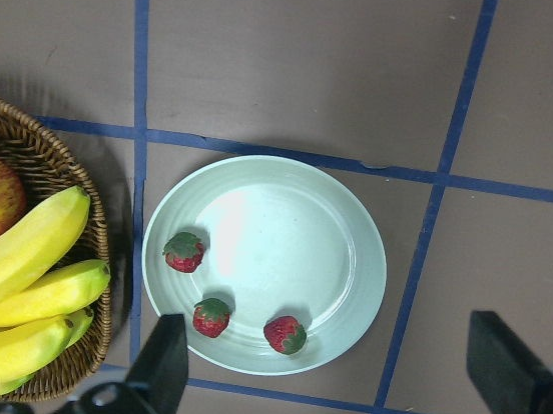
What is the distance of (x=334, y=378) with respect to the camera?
0.44 meters

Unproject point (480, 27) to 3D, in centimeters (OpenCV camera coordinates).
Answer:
(14.1, -12.5, 32.0)

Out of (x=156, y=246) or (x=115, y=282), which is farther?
(x=115, y=282)

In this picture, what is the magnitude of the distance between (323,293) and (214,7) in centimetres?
23.9

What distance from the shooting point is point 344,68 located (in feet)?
1.11

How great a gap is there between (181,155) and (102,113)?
0.222 feet

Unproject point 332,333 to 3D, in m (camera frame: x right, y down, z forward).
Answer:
(0.048, 0.108, 0.399)

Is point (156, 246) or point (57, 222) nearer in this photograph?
point (57, 222)

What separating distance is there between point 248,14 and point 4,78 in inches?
7.67

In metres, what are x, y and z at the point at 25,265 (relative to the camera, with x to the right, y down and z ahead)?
(-0.173, 0.041, 0.329)

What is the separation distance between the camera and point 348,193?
34.6 cm

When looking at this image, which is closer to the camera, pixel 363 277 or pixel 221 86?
pixel 221 86

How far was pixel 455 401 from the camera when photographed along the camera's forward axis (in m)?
0.44

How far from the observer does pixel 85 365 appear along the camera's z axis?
0.41 m

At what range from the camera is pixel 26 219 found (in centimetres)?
33.1

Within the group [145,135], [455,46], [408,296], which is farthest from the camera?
[408,296]

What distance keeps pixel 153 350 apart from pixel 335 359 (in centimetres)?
33.8

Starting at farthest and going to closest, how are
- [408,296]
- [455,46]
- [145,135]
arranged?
1. [408,296]
2. [145,135]
3. [455,46]

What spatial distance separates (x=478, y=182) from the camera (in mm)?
359

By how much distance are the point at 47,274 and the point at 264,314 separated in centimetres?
17.6

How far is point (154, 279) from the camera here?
38.9 cm

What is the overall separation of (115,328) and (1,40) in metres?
0.26

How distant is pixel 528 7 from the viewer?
12.31 inches
